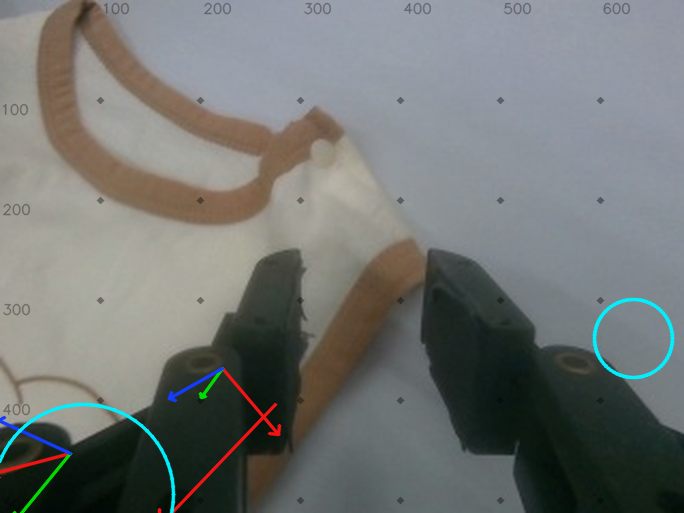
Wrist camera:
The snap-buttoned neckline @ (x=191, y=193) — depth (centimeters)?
15.6
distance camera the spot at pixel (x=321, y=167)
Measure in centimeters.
13.9
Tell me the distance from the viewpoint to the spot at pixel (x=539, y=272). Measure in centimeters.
14.3
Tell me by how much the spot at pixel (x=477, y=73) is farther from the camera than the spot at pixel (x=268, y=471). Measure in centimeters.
4.9
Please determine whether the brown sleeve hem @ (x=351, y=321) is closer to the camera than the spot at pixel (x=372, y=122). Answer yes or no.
Yes.
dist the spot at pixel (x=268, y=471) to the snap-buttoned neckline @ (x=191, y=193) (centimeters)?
9.1
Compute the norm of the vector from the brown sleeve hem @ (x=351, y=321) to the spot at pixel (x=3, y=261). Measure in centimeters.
11.6
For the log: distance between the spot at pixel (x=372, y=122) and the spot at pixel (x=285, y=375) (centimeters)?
11.6
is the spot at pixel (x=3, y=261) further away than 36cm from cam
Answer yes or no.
No.
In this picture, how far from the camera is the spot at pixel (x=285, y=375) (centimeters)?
7.3
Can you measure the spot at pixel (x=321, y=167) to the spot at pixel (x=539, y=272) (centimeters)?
7.3
